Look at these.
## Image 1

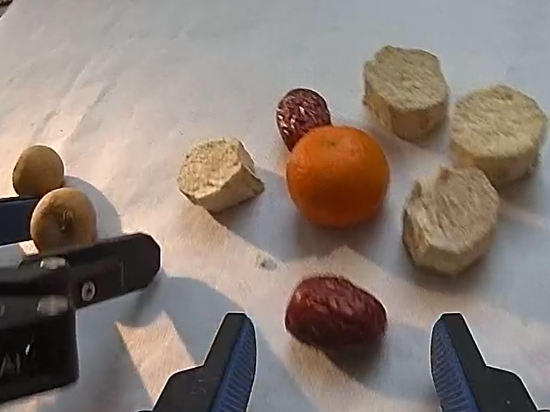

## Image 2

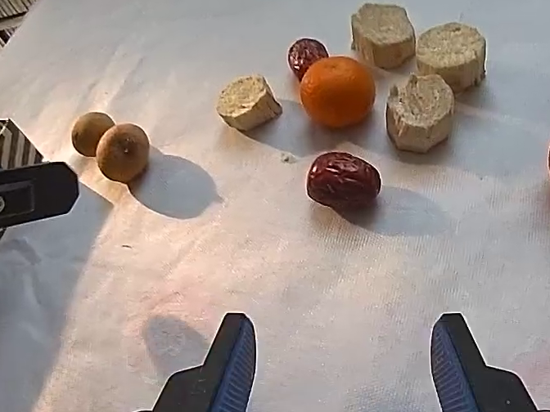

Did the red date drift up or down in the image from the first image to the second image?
up
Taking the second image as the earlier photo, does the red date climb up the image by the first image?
no
